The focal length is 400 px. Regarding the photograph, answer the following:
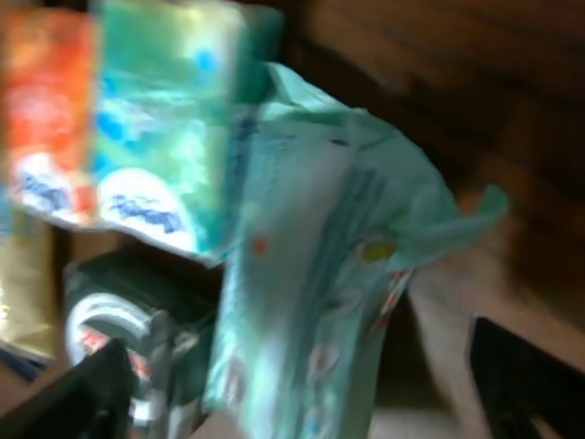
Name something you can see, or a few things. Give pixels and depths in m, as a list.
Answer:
- pale-green packet (317, 244): 0.092 m
- teal tissue pack (166, 134): 0.111 m

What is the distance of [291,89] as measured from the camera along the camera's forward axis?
106 mm

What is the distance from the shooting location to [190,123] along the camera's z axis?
0.11 metres

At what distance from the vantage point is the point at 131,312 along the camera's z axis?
0.14 m

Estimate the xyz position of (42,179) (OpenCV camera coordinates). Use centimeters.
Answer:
(-9.2, -1.4, 14.3)

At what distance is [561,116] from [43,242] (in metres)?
0.20

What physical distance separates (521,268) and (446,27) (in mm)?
68

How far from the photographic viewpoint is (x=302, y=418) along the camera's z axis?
0.350ft

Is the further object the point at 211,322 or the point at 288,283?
the point at 211,322

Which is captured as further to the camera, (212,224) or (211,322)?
(211,322)

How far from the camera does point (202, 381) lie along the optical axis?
0.15m

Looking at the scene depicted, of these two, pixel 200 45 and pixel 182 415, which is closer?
pixel 200 45

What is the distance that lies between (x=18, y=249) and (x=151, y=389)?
0.291 ft

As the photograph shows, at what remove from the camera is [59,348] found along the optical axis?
20.6cm

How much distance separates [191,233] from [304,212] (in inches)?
1.70

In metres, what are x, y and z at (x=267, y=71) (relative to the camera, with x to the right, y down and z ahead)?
(-0.007, -0.042, 0.111)

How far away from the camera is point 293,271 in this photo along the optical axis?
3.79 inches

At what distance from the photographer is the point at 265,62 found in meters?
0.11
